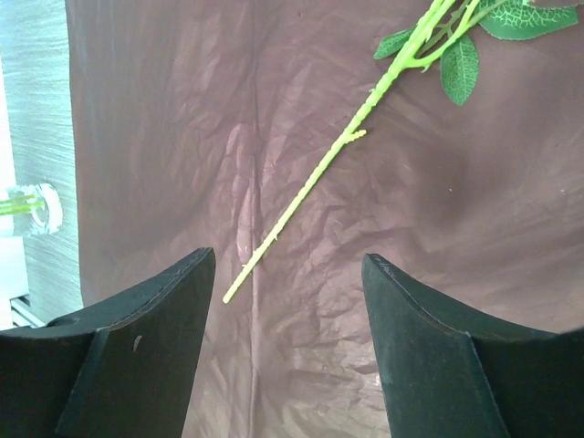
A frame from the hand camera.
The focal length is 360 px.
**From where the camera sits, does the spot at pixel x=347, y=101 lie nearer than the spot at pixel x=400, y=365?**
no

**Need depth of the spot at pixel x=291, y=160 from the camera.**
around 0.242 metres

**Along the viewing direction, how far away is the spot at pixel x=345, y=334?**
around 0.238 metres

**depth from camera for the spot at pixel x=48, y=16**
around 0.391 metres

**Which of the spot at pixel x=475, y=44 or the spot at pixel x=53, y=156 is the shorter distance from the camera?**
the spot at pixel x=475, y=44

